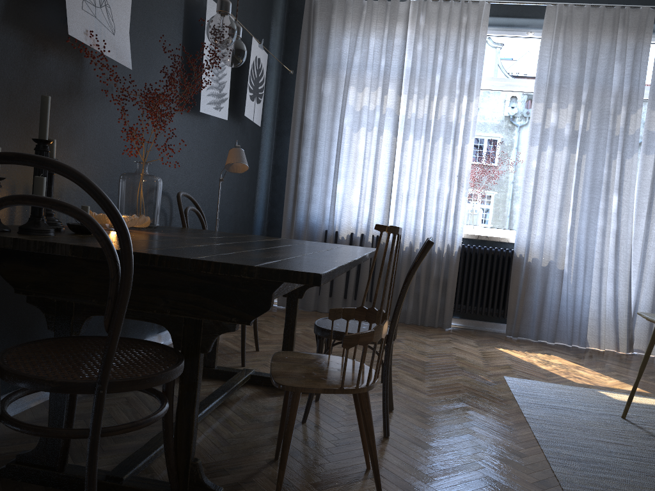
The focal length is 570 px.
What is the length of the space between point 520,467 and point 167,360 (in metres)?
1.39

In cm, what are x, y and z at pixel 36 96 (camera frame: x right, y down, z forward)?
(-108, -59, 211)

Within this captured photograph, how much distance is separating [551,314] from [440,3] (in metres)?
2.76

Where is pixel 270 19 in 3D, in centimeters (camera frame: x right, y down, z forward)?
(-48, -198, 477)

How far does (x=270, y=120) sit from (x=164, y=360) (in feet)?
12.9

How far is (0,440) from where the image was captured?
1904 mm

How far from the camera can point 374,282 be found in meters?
5.02

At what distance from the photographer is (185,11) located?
3.23 metres

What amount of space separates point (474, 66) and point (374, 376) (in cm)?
376

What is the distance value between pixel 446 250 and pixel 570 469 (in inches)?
114

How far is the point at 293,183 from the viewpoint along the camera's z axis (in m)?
5.10

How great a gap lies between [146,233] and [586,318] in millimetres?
3789

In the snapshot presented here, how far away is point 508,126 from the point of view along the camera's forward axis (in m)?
5.13

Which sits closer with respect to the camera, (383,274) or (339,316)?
(339,316)

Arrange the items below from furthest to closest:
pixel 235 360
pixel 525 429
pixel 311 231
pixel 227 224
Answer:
1. pixel 311 231
2. pixel 227 224
3. pixel 235 360
4. pixel 525 429

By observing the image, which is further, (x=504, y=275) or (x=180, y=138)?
(x=504, y=275)

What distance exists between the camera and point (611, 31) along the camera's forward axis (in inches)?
180

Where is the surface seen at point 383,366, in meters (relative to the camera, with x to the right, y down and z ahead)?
(0.23, 0.46, 2.33)

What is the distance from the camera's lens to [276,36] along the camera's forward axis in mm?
4988

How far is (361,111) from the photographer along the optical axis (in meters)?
4.97

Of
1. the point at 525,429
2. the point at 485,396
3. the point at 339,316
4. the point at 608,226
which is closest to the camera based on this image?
the point at 339,316

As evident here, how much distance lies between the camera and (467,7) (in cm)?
476

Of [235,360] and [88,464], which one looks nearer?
[88,464]
